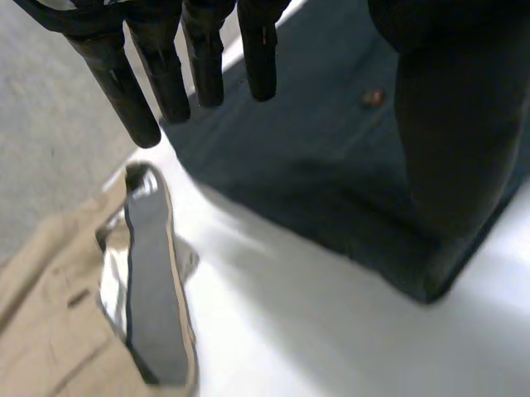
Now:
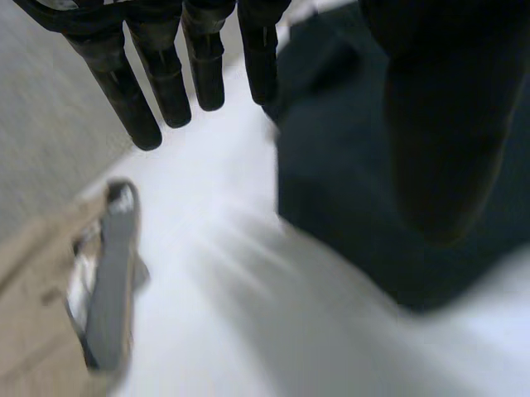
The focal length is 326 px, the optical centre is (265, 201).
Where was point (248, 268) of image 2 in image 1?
hidden
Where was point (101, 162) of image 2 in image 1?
[113, 158]
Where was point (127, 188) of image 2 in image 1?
[148, 172]
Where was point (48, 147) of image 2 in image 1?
[54, 146]
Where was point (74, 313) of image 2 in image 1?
[111, 313]
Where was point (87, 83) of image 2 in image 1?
[87, 70]
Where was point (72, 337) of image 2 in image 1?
[115, 345]
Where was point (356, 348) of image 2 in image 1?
out of view
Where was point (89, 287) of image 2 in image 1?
[123, 281]
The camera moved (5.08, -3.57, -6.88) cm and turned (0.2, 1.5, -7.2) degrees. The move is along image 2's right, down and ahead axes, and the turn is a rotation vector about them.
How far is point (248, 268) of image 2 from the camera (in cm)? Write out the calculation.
Same point in image 1: hidden, so can't triangulate
Estimated depth ≈ 25.4 cm
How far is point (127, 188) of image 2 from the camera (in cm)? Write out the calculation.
Same point in image 1: (148, 172)
Lens distortion: small
With the camera's turn undone = (148, 172) rotated by (-0.2, -1.5, 7.2) degrees = (143, 158)
Shift in y = 158 − 188 = -30 px
Pixels from centre = 158 − 201 = -43 px
Depth = (focal length × move down − pixels from centre × move ahead) / shift = (326 × (-3.57) − (-43) × (-6.88)) / (-30) = (-1163.82 − 295.84) / (-30) = -1459.66 / (-30) = 48.7 cm
